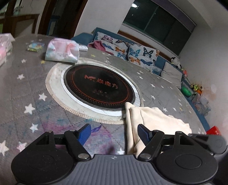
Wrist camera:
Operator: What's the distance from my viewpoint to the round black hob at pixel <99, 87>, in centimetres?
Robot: About 30.7 centimetres
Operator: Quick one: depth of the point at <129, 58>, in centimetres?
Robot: About 175.3 centimetres
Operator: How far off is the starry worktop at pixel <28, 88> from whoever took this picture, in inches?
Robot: About 7.2 inches
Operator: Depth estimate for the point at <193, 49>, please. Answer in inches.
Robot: About 81.9 inches
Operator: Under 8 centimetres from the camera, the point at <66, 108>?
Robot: No
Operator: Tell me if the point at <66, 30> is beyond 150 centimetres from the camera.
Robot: Yes
